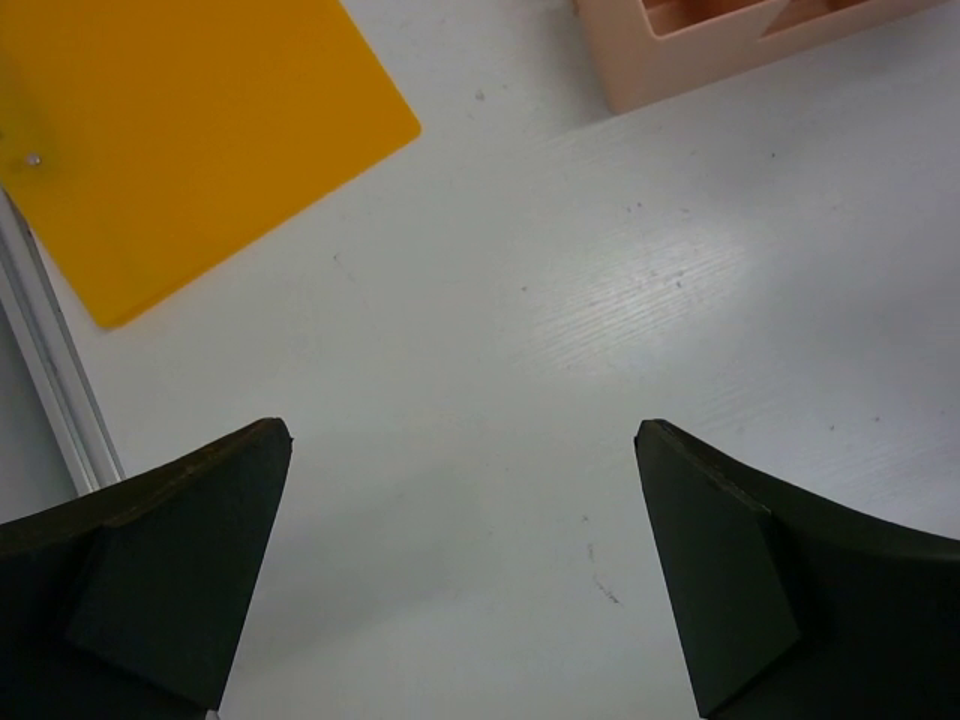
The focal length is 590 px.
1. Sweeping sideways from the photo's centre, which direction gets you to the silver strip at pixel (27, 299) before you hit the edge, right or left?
left
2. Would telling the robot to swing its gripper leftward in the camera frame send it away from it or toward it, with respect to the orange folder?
toward it
